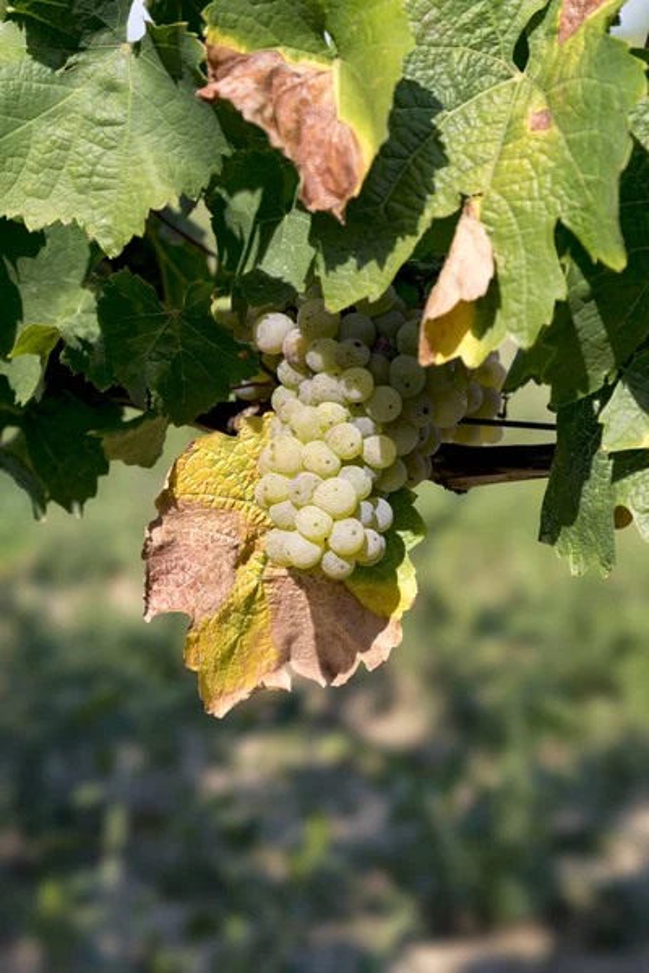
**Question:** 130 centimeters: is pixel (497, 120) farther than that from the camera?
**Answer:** no

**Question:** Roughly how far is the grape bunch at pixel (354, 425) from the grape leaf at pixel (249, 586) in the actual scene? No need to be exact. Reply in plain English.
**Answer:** ~8 centimeters

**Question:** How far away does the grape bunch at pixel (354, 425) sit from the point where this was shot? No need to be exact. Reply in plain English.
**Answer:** Around 66 centimeters.

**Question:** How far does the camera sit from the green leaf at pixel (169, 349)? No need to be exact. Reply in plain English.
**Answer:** Somewhere near 69 centimeters.

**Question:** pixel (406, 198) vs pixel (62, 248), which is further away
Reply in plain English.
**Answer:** Pixel (62, 248) is deeper.

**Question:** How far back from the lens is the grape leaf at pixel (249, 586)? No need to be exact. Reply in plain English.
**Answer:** 67 centimeters.

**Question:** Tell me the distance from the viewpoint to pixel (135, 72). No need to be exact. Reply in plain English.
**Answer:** 65 centimeters, roughly.

